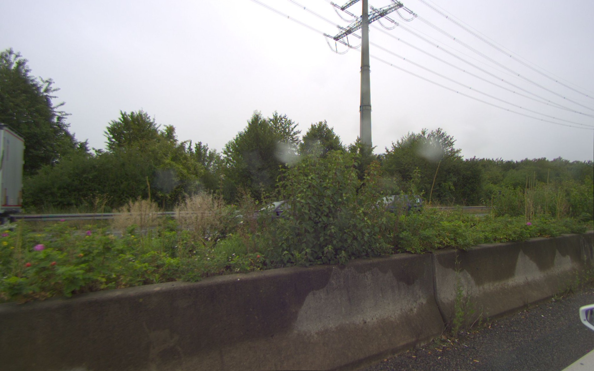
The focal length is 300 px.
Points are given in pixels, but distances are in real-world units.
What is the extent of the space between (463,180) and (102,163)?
40030mm

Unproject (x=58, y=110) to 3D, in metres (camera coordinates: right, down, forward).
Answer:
(-19.38, -5.96, 24.53)

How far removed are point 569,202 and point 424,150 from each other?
29.8m

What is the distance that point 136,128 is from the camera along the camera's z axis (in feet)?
89.8

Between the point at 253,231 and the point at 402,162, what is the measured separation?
119 feet

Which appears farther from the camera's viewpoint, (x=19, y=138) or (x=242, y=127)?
(x=242, y=127)

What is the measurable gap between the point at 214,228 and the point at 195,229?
0.24 meters

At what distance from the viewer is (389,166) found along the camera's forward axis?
4151cm

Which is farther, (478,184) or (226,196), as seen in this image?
(478,184)

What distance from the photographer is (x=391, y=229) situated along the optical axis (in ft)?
12.0

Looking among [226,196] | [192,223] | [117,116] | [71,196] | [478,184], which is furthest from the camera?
[478,184]

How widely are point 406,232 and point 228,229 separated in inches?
88.9

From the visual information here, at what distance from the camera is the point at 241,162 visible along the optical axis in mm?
24878

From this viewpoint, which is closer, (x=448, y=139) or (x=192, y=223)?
(x=192, y=223)

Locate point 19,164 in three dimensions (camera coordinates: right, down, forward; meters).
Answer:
(-9.87, -0.79, 10.73)

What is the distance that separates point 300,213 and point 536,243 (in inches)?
157

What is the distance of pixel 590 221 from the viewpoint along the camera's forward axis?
21.2 ft

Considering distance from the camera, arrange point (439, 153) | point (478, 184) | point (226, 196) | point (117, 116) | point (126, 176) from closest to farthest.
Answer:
point (126, 176) < point (226, 196) < point (117, 116) < point (439, 153) < point (478, 184)

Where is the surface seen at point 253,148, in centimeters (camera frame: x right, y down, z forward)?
(-394, -318, 2604)

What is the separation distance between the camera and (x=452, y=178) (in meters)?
38.7

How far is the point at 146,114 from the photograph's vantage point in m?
28.4

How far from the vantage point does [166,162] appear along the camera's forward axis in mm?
21447

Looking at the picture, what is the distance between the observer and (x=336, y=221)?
2781 millimetres
